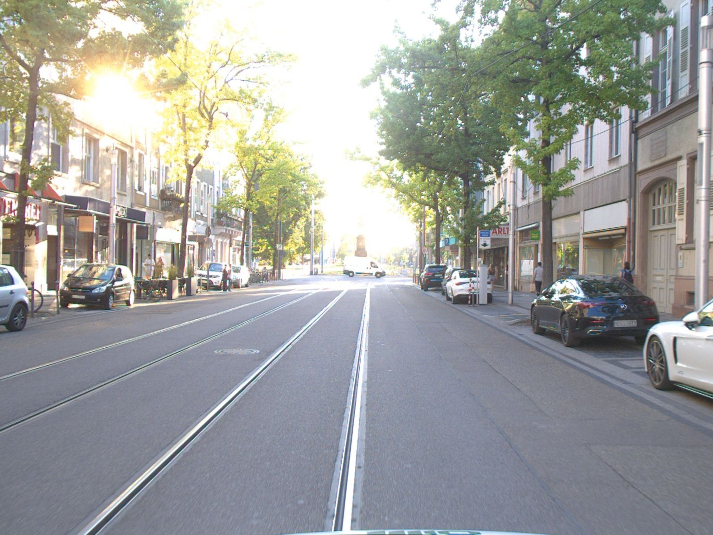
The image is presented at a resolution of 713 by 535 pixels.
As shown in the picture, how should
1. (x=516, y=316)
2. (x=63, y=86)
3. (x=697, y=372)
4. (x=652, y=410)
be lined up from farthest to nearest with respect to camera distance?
(x=516, y=316), (x=63, y=86), (x=697, y=372), (x=652, y=410)

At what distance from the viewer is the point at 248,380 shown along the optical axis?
9743 mm

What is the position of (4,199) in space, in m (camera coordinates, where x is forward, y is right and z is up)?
(27.46, -13.15, 2.44)

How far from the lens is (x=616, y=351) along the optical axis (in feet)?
45.9

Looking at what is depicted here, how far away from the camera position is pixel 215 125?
39276 mm

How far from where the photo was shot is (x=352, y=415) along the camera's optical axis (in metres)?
7.45

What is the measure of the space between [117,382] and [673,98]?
1914 centimetres

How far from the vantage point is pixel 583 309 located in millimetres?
14294

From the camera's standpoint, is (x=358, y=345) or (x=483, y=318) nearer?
(x=358, y=345)

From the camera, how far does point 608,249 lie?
1223 inches

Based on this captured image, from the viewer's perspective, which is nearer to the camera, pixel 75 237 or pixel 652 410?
pixel 652 410

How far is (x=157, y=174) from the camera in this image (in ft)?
154

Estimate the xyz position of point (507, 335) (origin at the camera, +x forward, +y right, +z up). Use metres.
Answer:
(17.08, 3.61, -1.54)

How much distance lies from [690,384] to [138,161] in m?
38.7

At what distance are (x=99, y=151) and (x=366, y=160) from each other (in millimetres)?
22265

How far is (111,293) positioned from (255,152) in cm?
2800

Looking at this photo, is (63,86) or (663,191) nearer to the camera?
(63,86)

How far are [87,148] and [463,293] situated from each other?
1968 cm

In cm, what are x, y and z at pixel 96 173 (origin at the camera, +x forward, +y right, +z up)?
(3681, -1306, 452)

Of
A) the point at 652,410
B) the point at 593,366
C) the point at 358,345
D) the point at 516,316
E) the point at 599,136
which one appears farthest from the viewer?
the point at 599,136

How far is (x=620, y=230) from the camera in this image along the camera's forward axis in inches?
1023

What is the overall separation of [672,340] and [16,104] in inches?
775

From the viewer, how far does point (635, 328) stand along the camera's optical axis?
1398 centimetres
